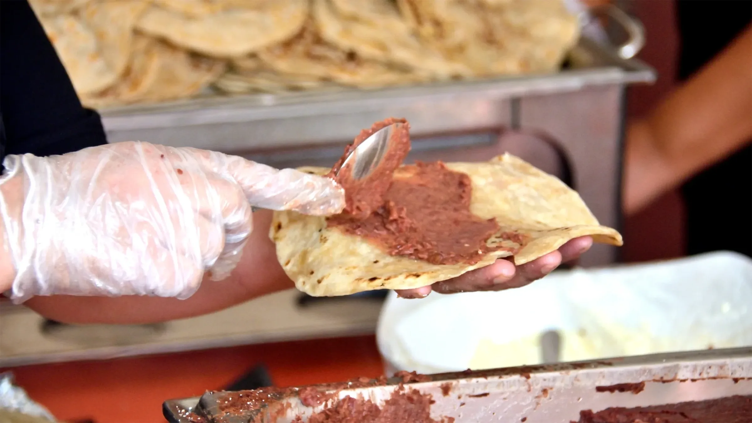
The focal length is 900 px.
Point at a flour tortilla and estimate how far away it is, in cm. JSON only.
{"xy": [489, 199], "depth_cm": 60.2}
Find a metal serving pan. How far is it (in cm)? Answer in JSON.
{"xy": [359, 109], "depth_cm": 79.3}
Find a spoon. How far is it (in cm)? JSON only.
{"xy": [368, 154], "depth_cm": 54.2}
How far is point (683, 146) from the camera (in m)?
0.89
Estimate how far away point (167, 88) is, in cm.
82.7
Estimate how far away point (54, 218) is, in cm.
45.4
